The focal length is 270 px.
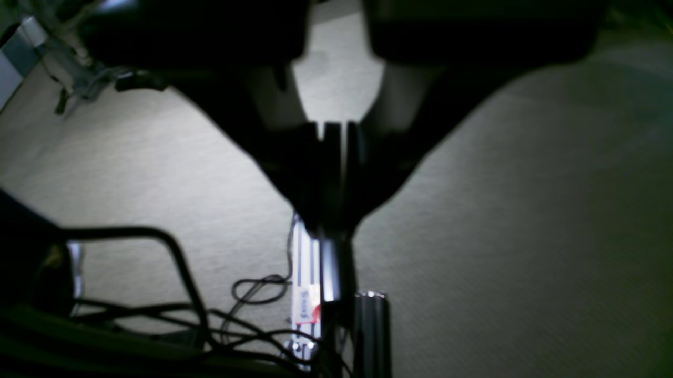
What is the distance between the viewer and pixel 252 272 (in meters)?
0.704

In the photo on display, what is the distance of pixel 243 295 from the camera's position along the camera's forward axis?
674 mm

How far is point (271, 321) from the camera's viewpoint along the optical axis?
24.93 inches
